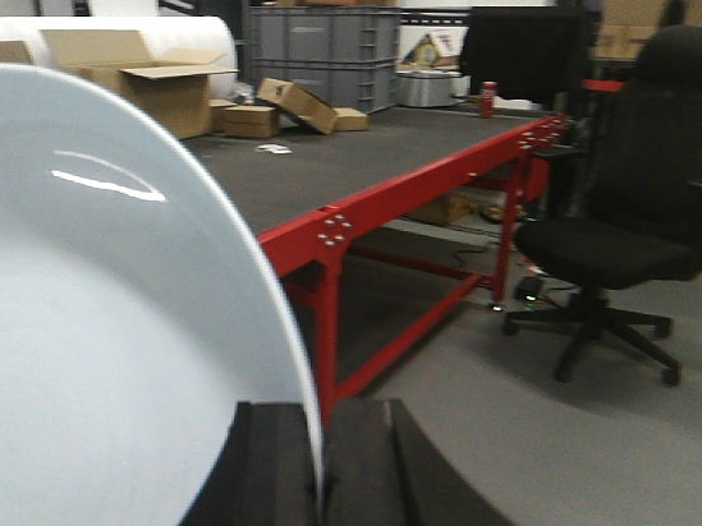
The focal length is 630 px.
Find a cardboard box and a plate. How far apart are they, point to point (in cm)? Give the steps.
Cardboard box: at (168, 87), depth ≈ 213.0 cm
Plate: at (97, 305), depth ≈ 16.9 cm
Difference across the image ≈ 76.0 cm
Depth difference = 213.0 - 16.9 = 196.1 cm
Distance = √(difference across the image² + depth difference²) = √(76.0² + 196.1²) = 210.3 cm
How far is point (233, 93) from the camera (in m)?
2.437
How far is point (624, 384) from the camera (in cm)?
213.5
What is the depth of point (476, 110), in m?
2.817
